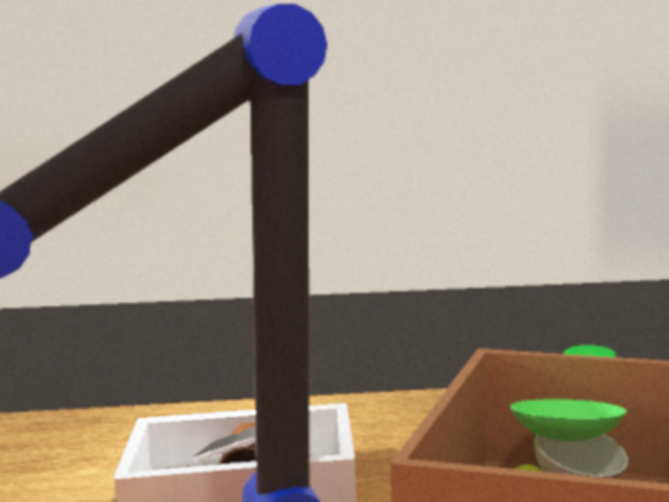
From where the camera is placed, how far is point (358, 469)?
4.466ft

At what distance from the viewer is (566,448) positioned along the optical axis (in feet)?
4.054

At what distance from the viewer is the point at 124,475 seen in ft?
3.989

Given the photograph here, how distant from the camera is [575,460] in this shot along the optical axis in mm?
1229

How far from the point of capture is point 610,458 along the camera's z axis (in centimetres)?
120.6

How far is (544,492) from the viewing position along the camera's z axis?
91.5 centimetres

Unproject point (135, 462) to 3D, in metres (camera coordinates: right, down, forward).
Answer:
(-0.262, 0.284, 1.289)

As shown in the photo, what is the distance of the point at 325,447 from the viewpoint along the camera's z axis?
4.636ft

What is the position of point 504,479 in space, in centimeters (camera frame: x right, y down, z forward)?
(17.1, 23.1, 92.8)

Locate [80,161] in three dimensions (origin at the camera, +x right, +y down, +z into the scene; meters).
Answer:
(-0.239, -0.084, 0.942)

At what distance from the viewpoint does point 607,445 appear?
1217mm

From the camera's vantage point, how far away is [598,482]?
2.931 ft
